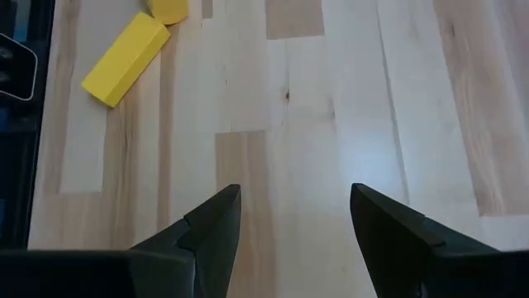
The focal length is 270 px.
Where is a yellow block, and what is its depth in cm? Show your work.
Position in the image: (116, 71)
Opposite edges: (96, 97), (156, 21)
Size in pixels = √((156 − 96)² + (97 − 21)²) = 97 px
True size ≈ 7.4 cm
Depth = focal length × true size / size in pixels = 270 × 7.4 / 97 = 20.6 cm
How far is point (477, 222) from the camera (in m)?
0.17
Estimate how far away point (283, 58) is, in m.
0.21
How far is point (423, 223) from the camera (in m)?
0.07
